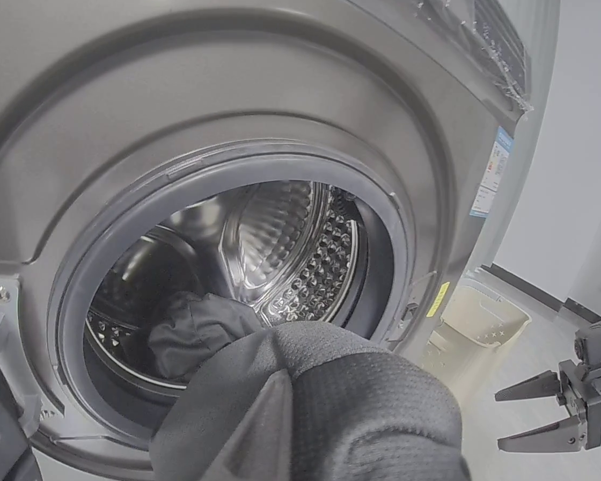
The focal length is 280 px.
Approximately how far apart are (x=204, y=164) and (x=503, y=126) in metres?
0.328

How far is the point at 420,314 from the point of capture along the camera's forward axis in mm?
353

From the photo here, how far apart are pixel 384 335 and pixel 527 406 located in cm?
100.4

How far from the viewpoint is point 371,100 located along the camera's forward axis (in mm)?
172

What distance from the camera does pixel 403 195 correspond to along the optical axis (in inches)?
9.18

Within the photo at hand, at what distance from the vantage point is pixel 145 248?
17.01 inches

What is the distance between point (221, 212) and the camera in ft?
1.485

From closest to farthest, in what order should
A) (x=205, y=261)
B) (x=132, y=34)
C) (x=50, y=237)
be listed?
(x=132, y=34)
(x=50, y=237)
(x=205, y=261)

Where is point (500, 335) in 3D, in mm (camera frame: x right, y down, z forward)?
(629, 304, 743)

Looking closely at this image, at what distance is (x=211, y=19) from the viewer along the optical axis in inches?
4.07

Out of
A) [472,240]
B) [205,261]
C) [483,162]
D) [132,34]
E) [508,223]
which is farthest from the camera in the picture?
[508,223]

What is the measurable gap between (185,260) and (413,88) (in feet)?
1.381

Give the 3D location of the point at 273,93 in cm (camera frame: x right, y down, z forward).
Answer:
(-1.5, -8.1, 14.2)

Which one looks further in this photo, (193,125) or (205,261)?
(205,261)

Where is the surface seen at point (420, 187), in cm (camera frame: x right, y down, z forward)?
(11.1, -4.8, 24.2)

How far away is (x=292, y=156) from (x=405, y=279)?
0.649 feet

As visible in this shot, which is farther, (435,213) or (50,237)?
(435,213)

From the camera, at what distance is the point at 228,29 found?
0.366 feet

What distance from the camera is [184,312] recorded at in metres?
0.353

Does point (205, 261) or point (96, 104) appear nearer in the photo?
point (96, 104)

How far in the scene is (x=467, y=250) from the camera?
34.2 centimetres

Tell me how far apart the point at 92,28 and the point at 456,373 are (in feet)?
2.445

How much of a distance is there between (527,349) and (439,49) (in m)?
1.590
